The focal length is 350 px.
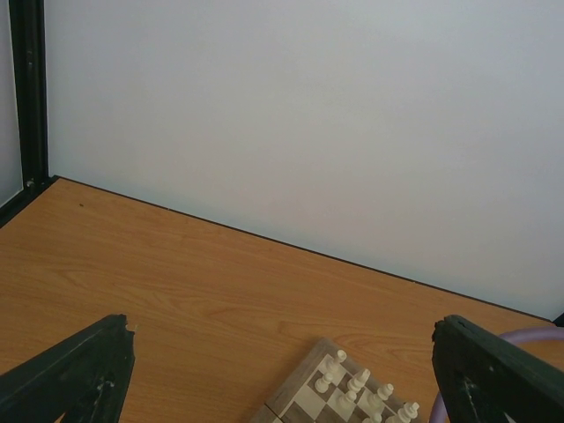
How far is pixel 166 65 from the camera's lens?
52.3 centimetres

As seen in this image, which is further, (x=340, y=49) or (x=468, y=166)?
(x=468, y=166)

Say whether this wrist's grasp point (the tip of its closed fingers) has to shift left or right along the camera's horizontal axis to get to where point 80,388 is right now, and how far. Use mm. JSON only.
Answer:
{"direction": "left", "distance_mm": 43}

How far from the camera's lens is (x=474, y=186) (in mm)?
634

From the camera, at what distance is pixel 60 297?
0.429 metres

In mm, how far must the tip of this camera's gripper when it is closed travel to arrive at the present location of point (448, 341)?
42

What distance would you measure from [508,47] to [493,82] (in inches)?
1.97

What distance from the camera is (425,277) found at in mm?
763

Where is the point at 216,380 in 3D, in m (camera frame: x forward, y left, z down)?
(0.415, 0.076, 0.203)

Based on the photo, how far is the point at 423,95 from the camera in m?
0.543

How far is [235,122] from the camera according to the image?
1.873 feet

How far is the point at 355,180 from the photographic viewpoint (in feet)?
2.062

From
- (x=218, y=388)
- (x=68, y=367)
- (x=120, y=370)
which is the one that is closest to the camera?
(x=68, y=367)

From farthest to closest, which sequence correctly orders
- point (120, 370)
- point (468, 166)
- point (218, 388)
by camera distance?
point (468, 166), point (218, 388), point (120, 370)

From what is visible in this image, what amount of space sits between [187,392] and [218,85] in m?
0.430

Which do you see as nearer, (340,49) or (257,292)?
(340,49)

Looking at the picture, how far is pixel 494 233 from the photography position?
69.4 centimetres

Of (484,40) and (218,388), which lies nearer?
(218,388)

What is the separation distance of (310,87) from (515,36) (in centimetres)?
30.2

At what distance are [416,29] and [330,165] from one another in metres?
0.242

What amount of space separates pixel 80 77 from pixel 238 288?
0.413 meters

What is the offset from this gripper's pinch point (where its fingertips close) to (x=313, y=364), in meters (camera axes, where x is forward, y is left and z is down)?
(0.358, -0.044, 0.165)

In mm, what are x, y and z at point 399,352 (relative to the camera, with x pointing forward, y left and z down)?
(557, -196, 228)

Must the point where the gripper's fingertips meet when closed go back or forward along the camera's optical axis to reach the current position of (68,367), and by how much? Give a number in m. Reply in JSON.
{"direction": "back", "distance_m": 0.028}

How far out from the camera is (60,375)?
0.065 meters

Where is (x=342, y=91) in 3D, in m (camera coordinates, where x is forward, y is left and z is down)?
(0.541, -0.099, -0.191)

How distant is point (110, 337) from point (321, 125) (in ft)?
1.743
